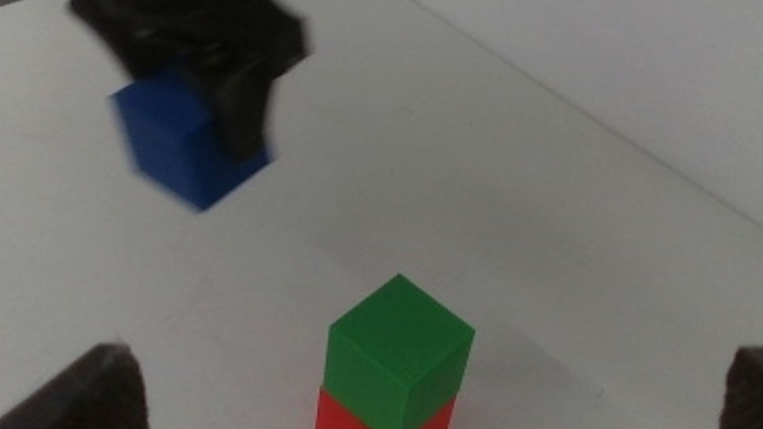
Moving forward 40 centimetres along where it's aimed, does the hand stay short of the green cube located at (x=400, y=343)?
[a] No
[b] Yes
[a]
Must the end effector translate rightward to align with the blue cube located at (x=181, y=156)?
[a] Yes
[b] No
[b]
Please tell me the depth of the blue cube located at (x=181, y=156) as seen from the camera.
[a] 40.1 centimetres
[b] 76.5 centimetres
[a]
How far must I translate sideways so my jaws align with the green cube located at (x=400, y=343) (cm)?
0.3 centimetres to the left
